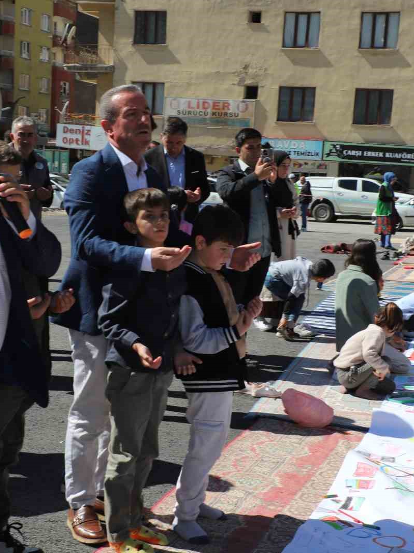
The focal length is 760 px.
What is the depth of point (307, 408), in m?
5.488
